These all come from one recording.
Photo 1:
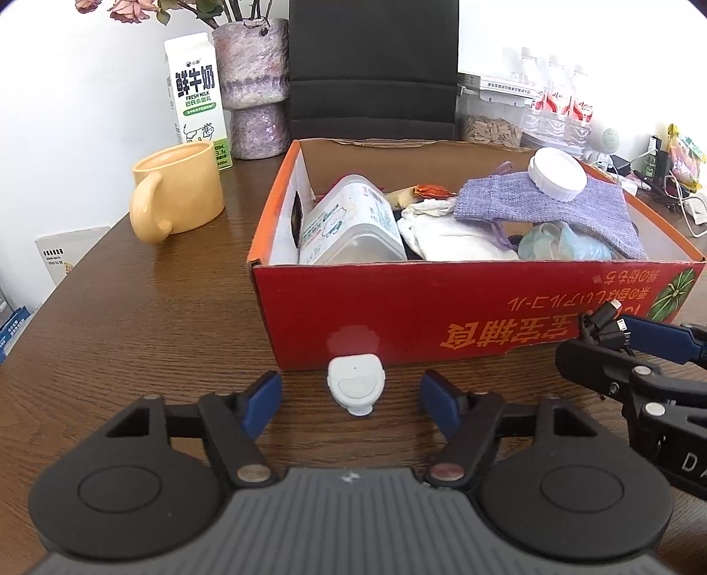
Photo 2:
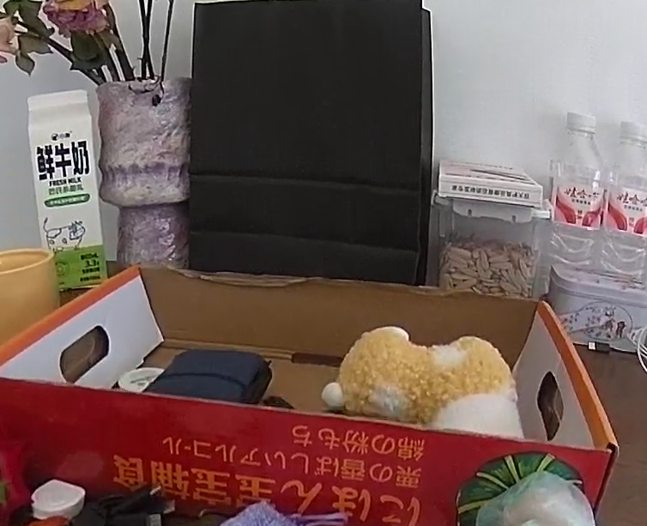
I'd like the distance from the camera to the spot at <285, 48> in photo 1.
401 millimeters
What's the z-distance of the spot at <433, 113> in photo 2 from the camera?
719 millimeters
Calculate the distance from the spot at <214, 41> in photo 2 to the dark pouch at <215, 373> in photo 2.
422 millimeters
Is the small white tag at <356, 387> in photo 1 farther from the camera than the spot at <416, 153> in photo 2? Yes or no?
No
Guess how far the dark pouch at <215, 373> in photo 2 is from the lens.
384 millimeters
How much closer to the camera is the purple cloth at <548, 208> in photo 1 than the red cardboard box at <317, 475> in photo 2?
106 millimeters
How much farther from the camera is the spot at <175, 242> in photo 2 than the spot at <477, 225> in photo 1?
540 millimeters
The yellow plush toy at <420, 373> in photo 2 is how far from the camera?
343 millimeters
